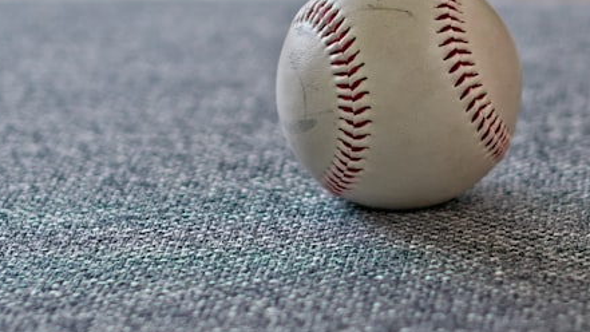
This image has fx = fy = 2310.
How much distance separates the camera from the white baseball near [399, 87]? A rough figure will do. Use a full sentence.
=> The z-distance from the camera to the white baseball near [399, 87] is 69 centimeters.
